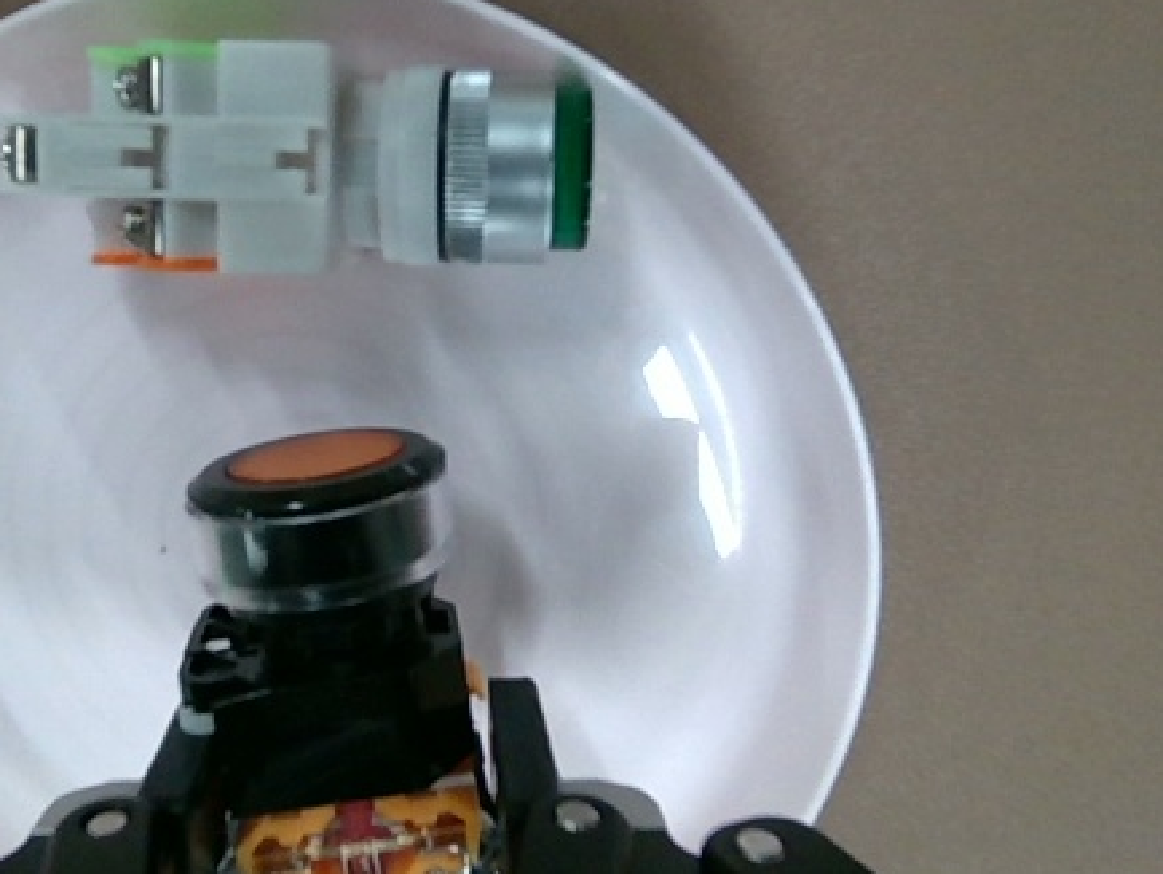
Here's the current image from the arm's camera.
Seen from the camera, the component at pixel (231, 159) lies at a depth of 133 millimetres.
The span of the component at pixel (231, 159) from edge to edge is 29 millimetres.
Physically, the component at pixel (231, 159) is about 78 millimetres in length.
